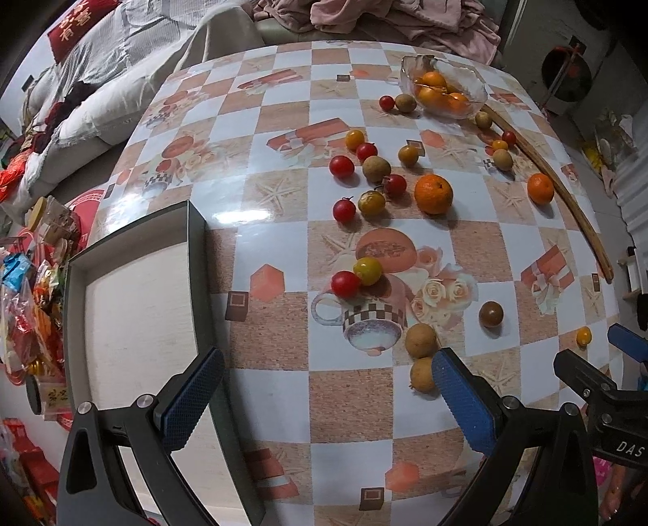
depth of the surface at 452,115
about 24.2 centimetres

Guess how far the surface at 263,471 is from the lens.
about 15.8 centimetres

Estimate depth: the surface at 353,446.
about 16.3 centimetres

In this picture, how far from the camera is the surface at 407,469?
about 15.3 centimetres

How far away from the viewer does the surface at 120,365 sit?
about 17.8 centimetres

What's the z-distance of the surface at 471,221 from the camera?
about 21.2 centimetres

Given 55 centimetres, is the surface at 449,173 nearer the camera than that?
yes

